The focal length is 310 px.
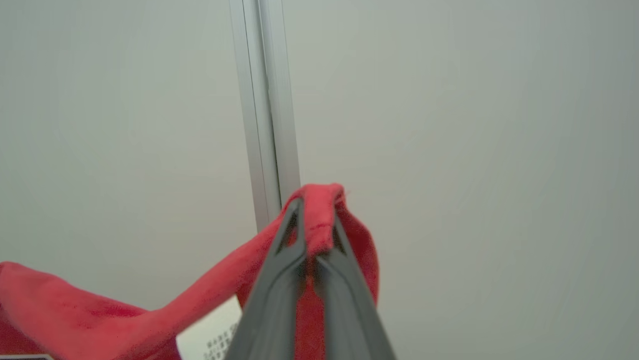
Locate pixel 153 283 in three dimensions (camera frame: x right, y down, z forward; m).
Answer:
(-0.253, 0.158, 0.453)

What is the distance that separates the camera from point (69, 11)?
0.45 metres

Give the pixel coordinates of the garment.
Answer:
[72, 326]

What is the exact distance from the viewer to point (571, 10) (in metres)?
0.34

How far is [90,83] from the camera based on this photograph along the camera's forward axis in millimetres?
449

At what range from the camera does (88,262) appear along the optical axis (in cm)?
46.7

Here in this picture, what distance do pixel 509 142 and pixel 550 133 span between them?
0.05m

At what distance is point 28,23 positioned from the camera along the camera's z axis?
45.9 centimetres

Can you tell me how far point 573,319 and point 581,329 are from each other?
1.7 centimetres

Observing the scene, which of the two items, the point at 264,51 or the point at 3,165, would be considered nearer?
the point at 264,51

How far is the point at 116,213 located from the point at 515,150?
21.96 inches

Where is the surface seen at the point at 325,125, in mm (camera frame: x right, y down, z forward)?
(8, -71, 403)

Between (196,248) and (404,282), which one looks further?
(196,248)

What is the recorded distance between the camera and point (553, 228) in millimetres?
366

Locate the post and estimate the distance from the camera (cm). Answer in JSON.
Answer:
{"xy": [264, 95], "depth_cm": 41.7}

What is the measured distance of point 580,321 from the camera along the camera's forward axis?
367 mm

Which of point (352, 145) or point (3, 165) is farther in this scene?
point (3, 165)

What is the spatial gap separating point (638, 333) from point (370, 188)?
37.9 centimetres

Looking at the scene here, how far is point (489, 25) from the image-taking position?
360 mm
